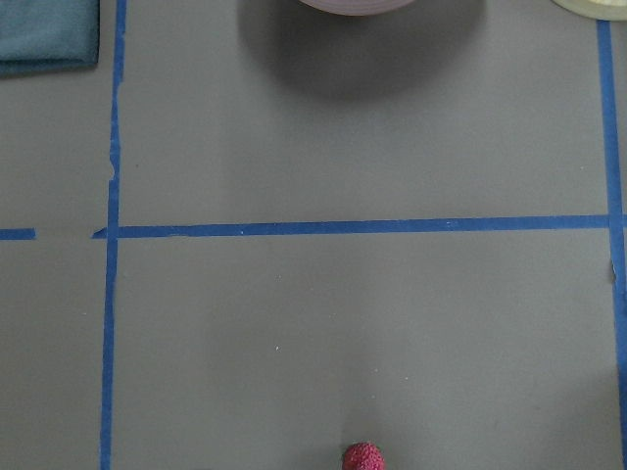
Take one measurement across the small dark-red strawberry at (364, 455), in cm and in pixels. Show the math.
Physical size ≈ 2.9 cm
Edges: (342, 455), (381, 455)
Size in the image = 381 - 342 = 39 px
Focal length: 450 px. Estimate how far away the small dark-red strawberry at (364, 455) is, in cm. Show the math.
Distance from the camera = focal length · physical size / size in the image = 450 · 2.9 / 39 = 33.5 cm
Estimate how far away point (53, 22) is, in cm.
39.1
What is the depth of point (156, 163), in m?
0.39
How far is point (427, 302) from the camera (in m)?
0.35
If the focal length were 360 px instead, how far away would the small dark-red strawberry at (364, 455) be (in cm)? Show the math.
Distance from the camera = focal length · physical size / size in the image = 360 · 2.9 / 39 = 26.8 cm
